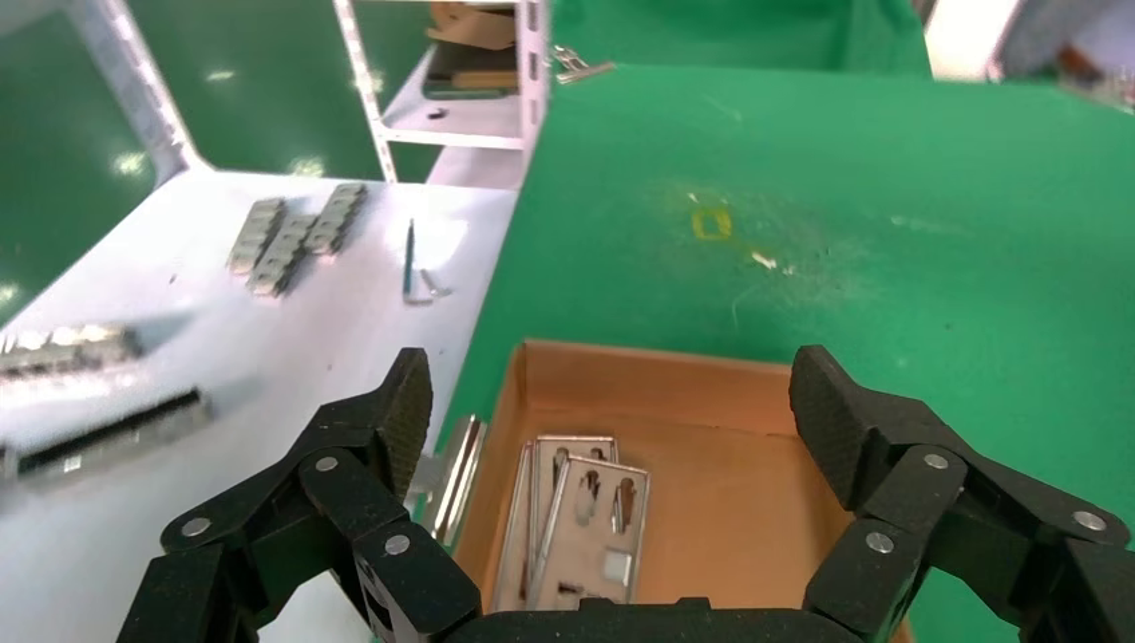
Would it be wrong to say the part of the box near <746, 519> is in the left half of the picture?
yes

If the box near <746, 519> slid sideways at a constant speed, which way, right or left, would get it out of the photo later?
left

